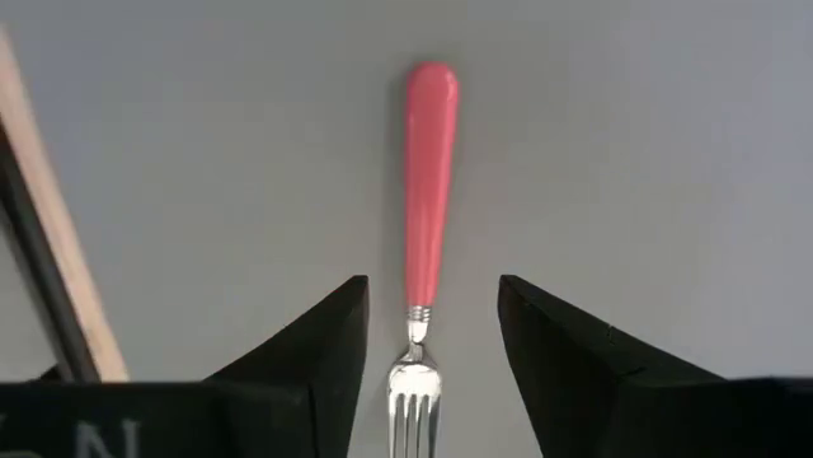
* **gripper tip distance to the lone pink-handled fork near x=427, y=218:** 62 mm
